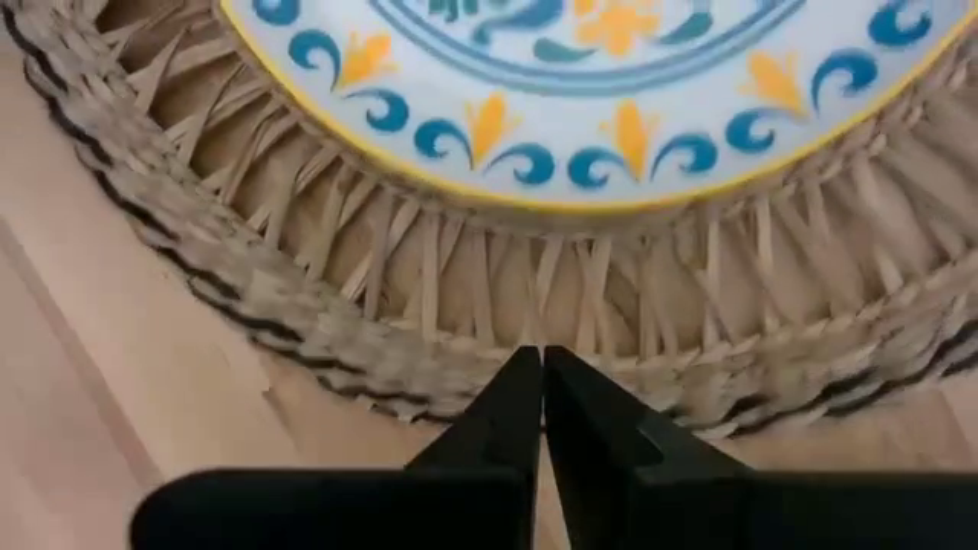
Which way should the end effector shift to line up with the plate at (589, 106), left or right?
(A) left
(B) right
(B) right
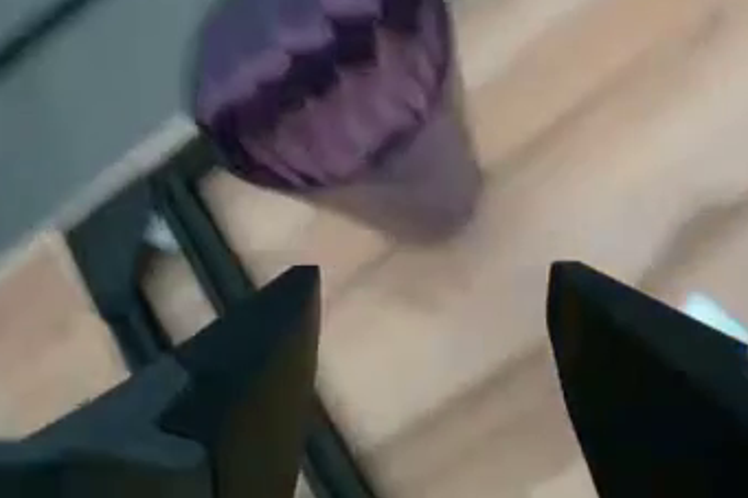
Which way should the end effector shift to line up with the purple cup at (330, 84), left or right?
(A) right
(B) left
(B) left
